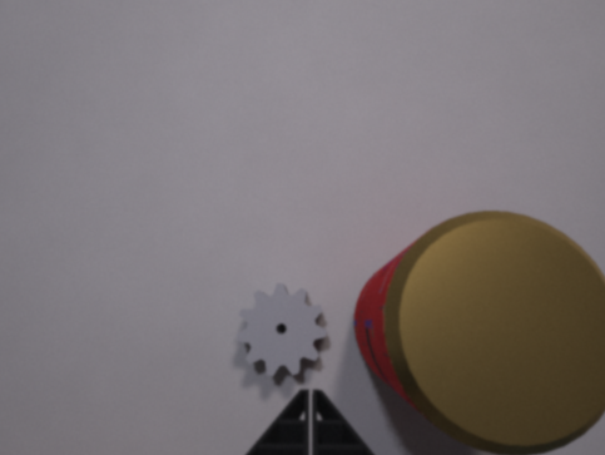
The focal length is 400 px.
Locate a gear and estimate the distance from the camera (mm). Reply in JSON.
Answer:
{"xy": [269, 336], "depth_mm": 208}

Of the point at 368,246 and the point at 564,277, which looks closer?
the point at 564,277

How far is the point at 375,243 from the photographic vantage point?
23.9cm

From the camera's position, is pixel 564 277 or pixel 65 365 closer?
pixel 564 277

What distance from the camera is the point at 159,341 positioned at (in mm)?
230

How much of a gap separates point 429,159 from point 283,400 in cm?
16.5

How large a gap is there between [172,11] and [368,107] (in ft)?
0.495

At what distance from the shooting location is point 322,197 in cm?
24.6

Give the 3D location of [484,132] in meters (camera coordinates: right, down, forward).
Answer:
(0.114, -0.060, 0.252)

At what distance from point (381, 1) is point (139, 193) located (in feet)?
0.674

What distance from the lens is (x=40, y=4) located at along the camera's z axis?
0.931 ft

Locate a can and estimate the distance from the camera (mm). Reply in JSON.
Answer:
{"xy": [496, 332], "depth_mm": 120}

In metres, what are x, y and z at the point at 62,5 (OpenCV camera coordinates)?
(-0.166, -0.153, 0.283)

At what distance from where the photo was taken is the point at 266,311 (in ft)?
0.694

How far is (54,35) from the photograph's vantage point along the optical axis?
278mm

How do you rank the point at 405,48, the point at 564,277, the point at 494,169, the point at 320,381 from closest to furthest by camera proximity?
the point at 564,277
the point at 320,381
the point at 494,169
the point at 405,48

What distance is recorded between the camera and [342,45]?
0.269m

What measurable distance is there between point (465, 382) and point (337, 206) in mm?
142

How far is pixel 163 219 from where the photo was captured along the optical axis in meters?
0.246
